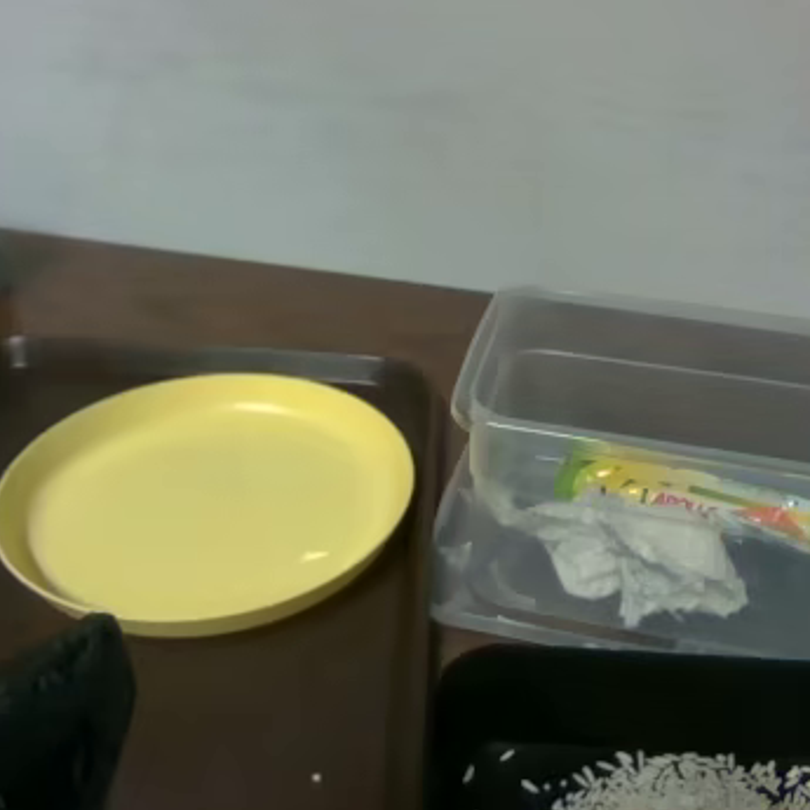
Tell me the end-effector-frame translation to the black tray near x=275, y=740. left by 3.0 inches / down by 5.8 inches / forward by 4.7 inches
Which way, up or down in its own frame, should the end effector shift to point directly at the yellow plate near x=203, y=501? down
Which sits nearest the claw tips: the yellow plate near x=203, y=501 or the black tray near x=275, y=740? black tray
